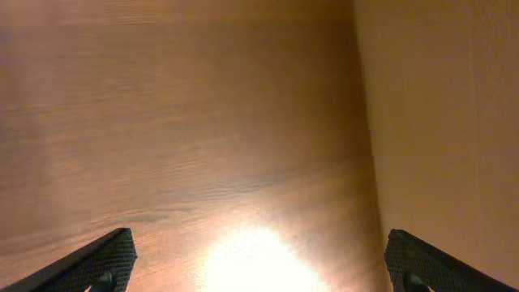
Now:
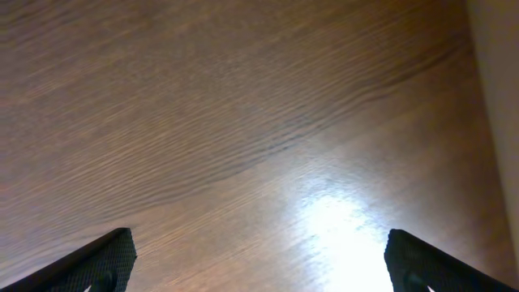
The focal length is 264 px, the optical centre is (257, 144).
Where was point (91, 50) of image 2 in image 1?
[202, 105]
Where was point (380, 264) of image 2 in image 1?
[319, 265]
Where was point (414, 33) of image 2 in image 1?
[347, 135]
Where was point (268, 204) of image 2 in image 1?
[265, 211]
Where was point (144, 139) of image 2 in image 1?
[212, 157]
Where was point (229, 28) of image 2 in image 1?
[267, 112]
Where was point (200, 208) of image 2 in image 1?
[229, 205]
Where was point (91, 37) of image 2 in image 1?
[204, 99]
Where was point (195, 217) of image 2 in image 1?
[224, 210]
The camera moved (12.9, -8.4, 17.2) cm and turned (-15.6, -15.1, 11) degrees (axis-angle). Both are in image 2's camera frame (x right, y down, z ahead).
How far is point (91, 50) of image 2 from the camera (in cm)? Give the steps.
In image 1: (202, 105)
Lens distortion: small
With the camera's turn undone = (202, 105) rotated by (15.6, 15.1, -11) degrees = (257, 34)
Parallax in x = 257 - 91 = 166 px
Pixels from centre = 257 - 257 = 0 px
Depth = (focal length * move right - pixels from centre * move ahead) / parallax = (264 * 12.9 - 0 * 17.2) / 166 = (3405.6 - 0) / 166 = 3405.6 / 166 = 20.5 cm
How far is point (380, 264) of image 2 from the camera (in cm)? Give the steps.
In image 1: (319, 265)
Lens distortion: small
With the camera's turn undone = (319, 265) rotated by (15.6, 15.1, -11) degrees = (407, 174)
Parallax in y = 174 - 264 = -90 px
Pixels from centre = 174 - 144 = 30 px
Depth = (focal length * move down - pixels from centre * move ahead) / parallax = (264 * (-8.4) - 30 * 17.2) / (-90) = (-2217.6 - 516) / (-90) = -2733.6 / (-90) = 30.4 cm
